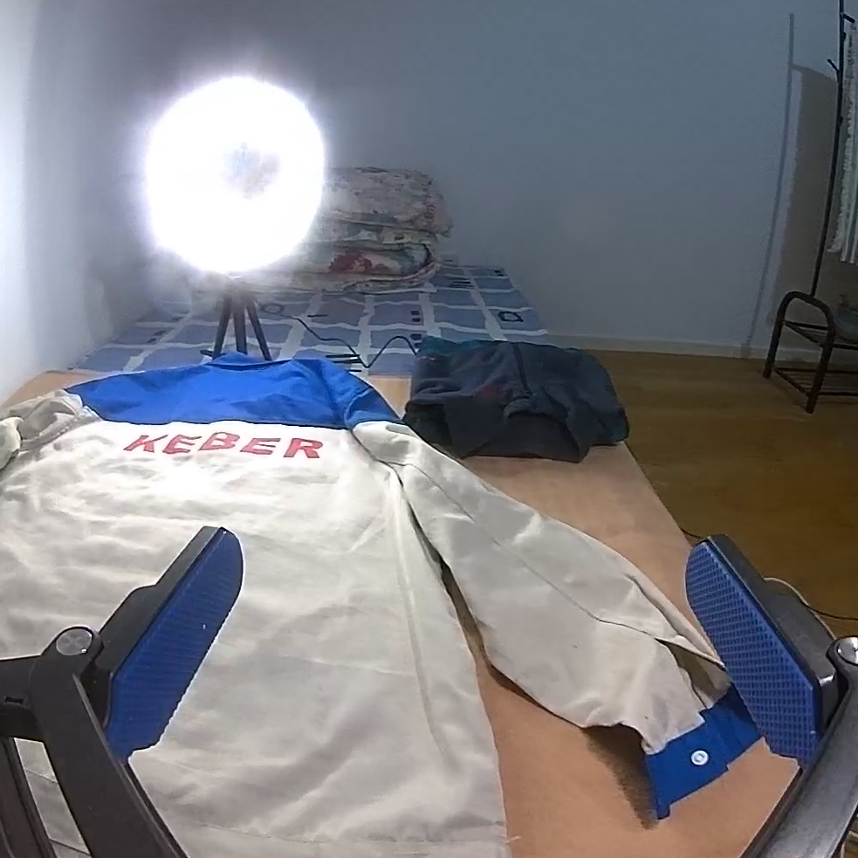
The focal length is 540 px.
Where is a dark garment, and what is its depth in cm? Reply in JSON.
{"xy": [518, 401], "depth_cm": 71.7}
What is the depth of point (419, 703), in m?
0.34
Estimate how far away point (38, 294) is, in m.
0.79
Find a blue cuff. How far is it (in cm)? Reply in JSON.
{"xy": [696, 758], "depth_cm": 29.1}
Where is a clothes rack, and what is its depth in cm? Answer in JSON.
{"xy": [839, 105], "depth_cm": 165.0}
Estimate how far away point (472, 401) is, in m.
0.71
